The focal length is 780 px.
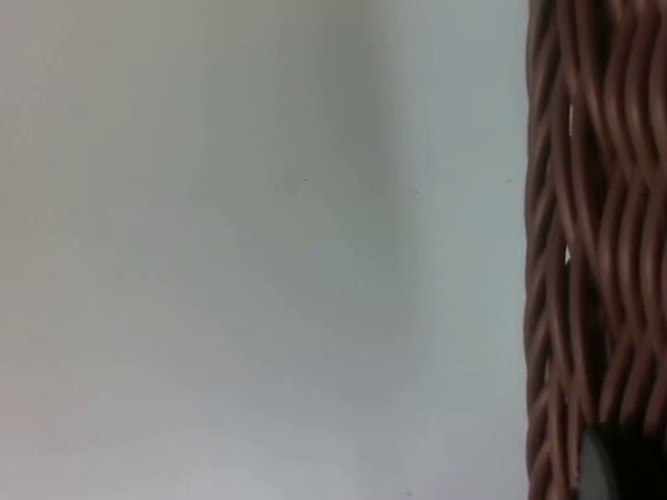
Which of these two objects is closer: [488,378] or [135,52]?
[135,52]

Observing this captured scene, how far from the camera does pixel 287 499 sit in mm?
350

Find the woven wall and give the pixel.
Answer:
(648, 196)

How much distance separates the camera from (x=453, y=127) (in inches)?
15.25

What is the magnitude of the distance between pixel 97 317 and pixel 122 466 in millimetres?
62

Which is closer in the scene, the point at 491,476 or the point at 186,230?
the point at 186,230

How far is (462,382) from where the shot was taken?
0.390 meters

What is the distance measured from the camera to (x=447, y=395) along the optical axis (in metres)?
0.386

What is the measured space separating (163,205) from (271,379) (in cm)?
9.0

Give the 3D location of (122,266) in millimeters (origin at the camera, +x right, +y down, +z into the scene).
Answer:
(-85, 7, 320)

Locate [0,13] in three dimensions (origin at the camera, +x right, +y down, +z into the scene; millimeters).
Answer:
(-125, -89, 302)

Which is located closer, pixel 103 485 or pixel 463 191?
pixel 103 485

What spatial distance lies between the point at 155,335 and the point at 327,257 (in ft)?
0.276

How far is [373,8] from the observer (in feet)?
1.209

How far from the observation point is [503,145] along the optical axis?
400 mm

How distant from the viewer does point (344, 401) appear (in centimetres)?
36.2

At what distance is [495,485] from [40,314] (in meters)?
0.237

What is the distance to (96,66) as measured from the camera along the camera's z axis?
0.316 m
